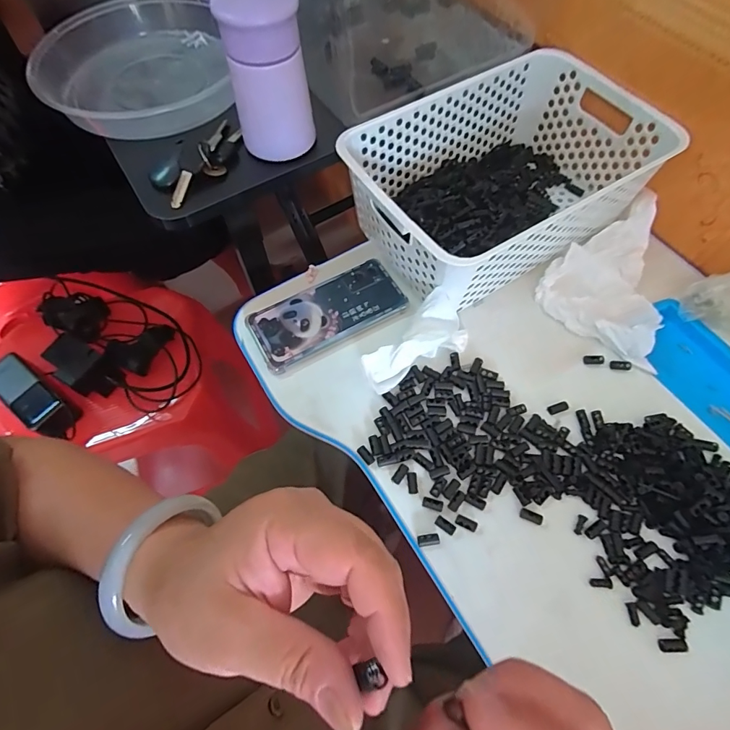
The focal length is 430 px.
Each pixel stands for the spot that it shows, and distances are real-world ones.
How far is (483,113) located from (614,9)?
0.172 metres

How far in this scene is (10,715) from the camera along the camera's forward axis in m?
0.177

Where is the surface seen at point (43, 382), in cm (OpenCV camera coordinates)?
(-45.6, 2.5, 60.6)

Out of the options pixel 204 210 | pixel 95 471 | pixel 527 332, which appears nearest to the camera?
pixel 95 471

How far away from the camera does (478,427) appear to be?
408 mm

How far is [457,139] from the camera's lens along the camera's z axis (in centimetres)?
53.5

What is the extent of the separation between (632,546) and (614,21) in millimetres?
573

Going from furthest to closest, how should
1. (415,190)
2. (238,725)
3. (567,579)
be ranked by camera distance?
(415,190), (567,579), (238,725)

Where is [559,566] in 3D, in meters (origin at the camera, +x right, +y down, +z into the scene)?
(0.162, 0.168, 0.357)

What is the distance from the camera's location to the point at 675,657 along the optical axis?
1.073ft

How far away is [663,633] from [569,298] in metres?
0.309

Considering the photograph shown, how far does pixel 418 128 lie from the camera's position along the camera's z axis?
1.596 ft

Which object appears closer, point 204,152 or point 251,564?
point 251,564

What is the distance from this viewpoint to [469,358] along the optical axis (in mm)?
441

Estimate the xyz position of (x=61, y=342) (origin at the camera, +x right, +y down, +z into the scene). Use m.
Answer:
(-0.435, -0.033, 0.614)

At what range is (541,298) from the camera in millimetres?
474

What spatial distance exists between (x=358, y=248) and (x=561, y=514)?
35.5 centimetres

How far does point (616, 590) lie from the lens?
34.9cm

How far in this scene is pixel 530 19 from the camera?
56.2 centimetres

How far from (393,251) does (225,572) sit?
0.358 m

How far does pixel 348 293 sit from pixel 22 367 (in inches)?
19.68

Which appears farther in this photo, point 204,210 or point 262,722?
point 204,210

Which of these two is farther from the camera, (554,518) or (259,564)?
(554,518)
